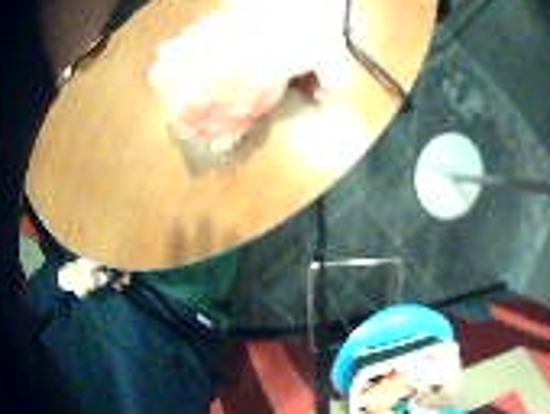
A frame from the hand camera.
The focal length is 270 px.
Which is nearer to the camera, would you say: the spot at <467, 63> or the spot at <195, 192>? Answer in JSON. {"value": "spot at <195, 192>"}
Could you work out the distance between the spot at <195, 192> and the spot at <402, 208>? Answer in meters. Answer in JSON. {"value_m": 1.53}
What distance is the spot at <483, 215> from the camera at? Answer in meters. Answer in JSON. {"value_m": 1.50}
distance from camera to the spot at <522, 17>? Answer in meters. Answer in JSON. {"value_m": 1.13}
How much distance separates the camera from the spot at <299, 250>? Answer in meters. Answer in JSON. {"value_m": 1.62}
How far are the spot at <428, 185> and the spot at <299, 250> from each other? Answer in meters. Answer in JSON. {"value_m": 0.92}
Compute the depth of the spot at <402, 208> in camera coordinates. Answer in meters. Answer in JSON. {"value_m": 1.55}
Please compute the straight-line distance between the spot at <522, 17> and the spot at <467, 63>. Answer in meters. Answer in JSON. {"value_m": 0.96}
